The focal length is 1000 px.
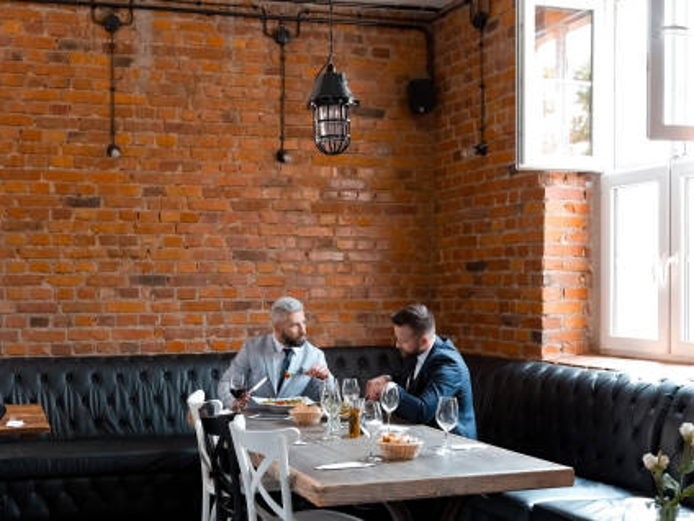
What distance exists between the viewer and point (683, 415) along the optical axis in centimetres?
436

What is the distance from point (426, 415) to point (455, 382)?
229 millimetres

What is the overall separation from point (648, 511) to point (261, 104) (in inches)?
148

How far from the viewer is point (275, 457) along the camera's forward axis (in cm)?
335

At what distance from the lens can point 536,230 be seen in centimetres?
585

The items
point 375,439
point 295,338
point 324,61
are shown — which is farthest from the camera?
point 324,61

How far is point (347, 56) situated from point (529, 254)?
1.92 m

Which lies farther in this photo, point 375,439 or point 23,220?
point 23,220

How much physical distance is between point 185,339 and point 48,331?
2.85 ft

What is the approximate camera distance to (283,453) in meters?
3.29

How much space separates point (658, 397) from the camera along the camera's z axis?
4.53 metres

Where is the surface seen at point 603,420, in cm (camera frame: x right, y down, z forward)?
(121, 75, 481)

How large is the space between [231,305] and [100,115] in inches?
58.0

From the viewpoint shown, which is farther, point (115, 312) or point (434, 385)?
point (115, 312)

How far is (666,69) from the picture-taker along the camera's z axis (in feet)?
14.6

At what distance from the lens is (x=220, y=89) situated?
646cm

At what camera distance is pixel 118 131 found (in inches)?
245

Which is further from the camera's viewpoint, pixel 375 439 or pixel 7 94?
pixel 7 94

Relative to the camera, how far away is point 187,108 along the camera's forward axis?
638 centimetres

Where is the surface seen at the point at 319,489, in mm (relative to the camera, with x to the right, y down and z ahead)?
(-84, 708, 3100)

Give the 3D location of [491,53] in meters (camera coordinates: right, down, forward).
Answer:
(0.89, -1.28, 6.25)

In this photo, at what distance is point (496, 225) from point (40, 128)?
2.88 meters

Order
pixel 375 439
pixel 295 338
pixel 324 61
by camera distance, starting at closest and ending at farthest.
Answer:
pixel 375 439 → pixel 295 338 → pixel 324 61
